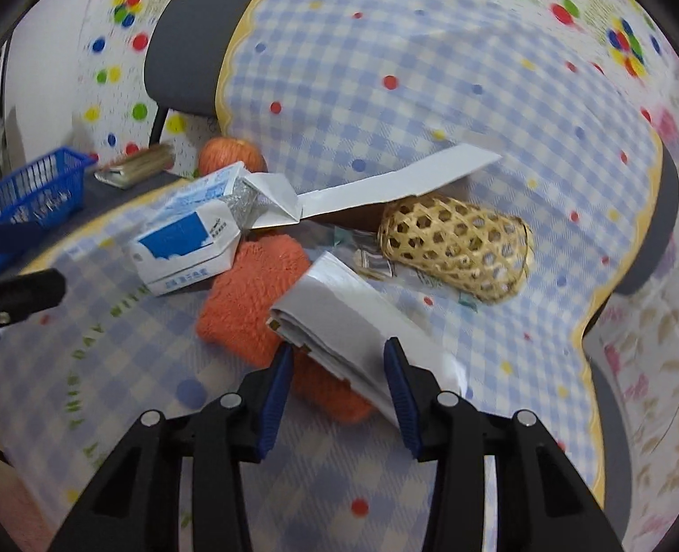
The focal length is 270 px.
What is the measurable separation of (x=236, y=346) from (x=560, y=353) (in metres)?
0.341

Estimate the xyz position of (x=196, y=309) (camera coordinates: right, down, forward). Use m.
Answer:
(-0.087, 0.020, 0.150)

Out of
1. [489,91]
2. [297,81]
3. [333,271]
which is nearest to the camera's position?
[333,271]

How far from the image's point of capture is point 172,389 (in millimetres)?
102

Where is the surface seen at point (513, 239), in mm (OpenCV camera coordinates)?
(153, -33, 205)

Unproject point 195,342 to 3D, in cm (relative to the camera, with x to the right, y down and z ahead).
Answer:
(-7.6, 3.5, 12.8)

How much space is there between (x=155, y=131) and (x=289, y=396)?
432mm

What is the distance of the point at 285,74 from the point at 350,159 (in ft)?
0.410

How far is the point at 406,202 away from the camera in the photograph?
204 mm

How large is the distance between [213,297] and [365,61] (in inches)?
9.99

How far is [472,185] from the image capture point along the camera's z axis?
0.255 m

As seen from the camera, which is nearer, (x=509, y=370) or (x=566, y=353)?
(x=509, y=370)

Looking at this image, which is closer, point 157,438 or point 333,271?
point 157,438

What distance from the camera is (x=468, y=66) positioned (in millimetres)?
191

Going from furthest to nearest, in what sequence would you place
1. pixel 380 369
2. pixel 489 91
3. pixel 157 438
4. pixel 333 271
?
pixel 489 91
pixel 333 271
pixel 380 369
pixel 157 438

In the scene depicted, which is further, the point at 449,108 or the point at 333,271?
the point at 449,108

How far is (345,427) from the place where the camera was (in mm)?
122

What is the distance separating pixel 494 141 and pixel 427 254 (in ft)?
0.482

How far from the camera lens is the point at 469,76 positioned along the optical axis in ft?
0.644

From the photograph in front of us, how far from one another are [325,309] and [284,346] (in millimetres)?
26

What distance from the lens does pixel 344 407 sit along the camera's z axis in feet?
0.377

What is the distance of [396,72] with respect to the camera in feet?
0.689

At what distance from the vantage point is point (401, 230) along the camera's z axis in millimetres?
211
